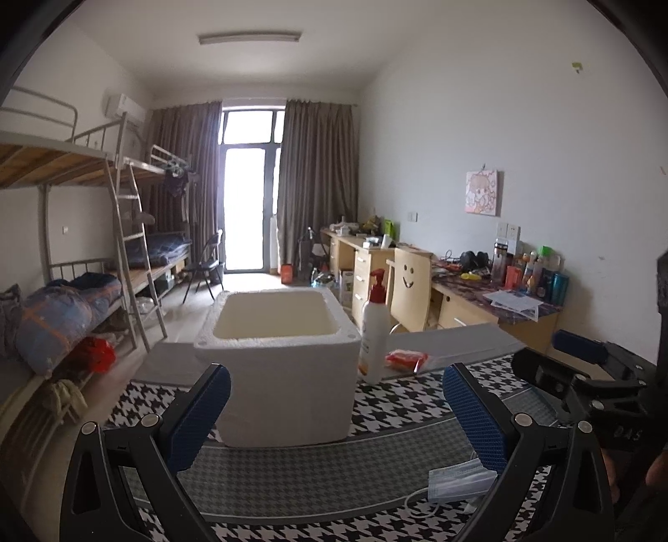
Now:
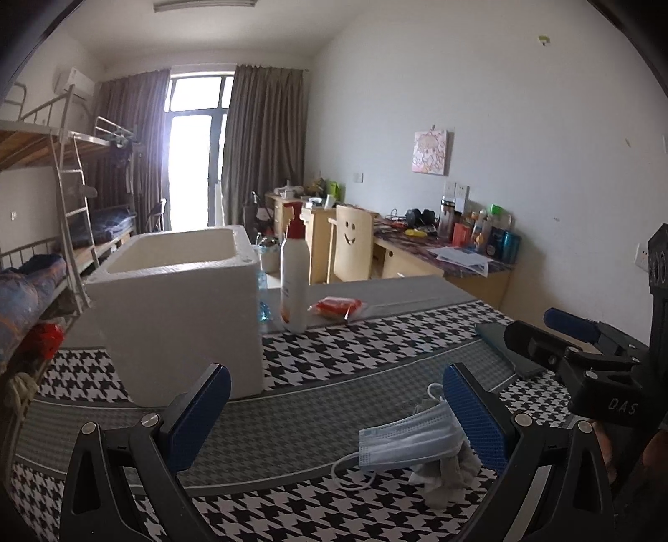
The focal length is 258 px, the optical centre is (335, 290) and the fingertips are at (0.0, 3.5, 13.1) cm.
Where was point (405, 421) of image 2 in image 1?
[467, 464]
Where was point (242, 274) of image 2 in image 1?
[348, 349]
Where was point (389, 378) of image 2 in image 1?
[452, 426]
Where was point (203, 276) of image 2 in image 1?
[313, 350]
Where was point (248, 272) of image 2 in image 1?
[354, 347]
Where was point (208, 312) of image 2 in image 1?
[315, 378]
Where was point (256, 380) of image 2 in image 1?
[343, 428]
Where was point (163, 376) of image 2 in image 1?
[261, 425]
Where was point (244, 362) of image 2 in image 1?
[336, 415]
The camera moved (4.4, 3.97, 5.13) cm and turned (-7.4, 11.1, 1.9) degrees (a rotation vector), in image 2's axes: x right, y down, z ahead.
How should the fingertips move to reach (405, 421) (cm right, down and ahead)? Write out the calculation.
In image 1: (467, 464)
Lens distortion: too large to triangulate
Estimated depth ≈ 20.5 cm
Right of the camera ≈ 6.3 cm
Down from the camera ≈ 11.8 cm
Offset = (right, down, depth) - fingertips = (6.3, 11.8, 20.5) - (0.0, 3.5, 13.1) = (6.3, 8.3, 7.4) cm
Between the fingers? no
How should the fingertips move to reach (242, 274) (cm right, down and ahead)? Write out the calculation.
In image 1: (348, 349)
Lens distortion: too large to triangulate
Estimated depth ≈ 20.8 cm
Right of the camera ≈ -7.9 cm
Down from the camera ≈ -1.4 cm
Offset = (right, down, depth) - fingertips = (-7.9, -1.4, 20.8) - (0.0, 3.5, 13.1) = (-7.9, -4.9, 7.7) cm
Between the fingers? no
